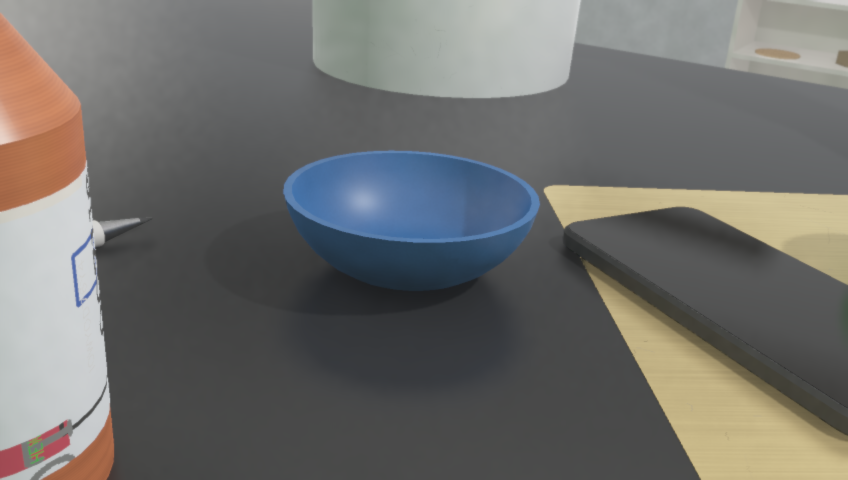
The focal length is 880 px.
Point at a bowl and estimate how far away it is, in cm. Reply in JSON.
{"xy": [410, 211], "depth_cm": 36.8}
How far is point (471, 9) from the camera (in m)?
0.561
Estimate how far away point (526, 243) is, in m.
0.369
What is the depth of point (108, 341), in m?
0.278
